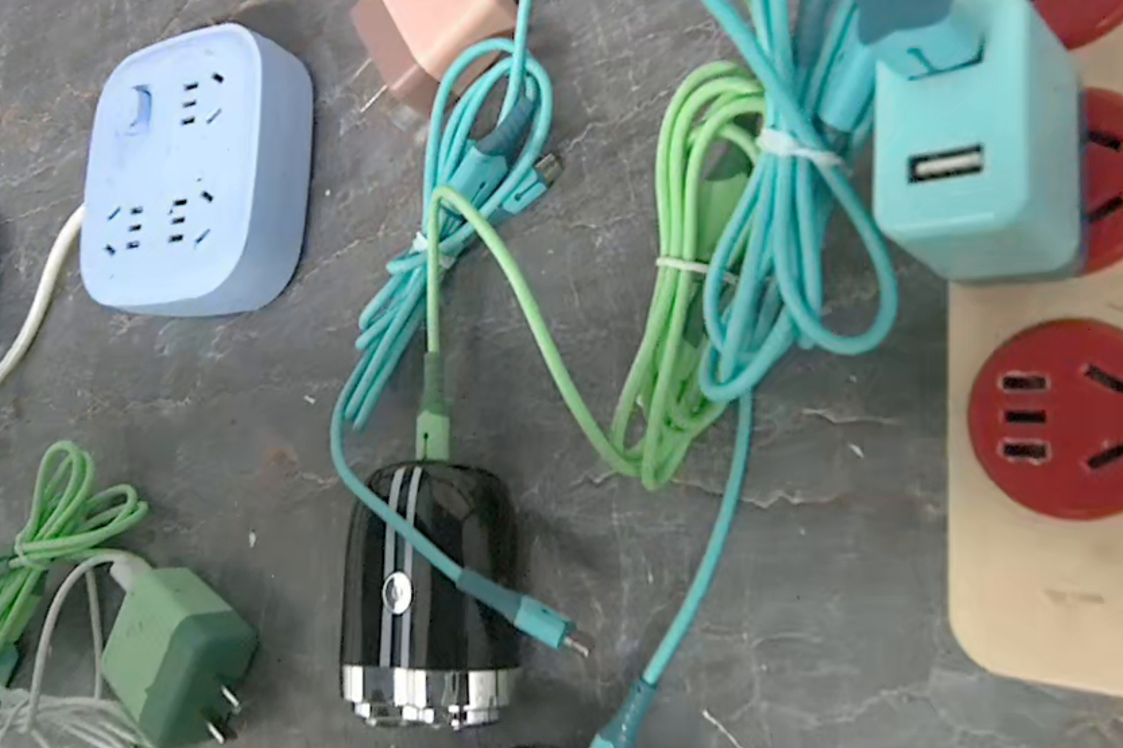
Sweeping the gripper from the image's right edge toward its left edge, which object does it meet first, the black shaver near (422,646) or the beige power strip near (1096,605)?
the beige power strip

If the image is given a quarter turn clockwise, would the black shaver near (422,646) end up above or below the green adapter near (179,646)?
below

To touch the beige power strip near (1096,605) and then the green adapter near (179,646), should the gripper travel to the left or right?
left

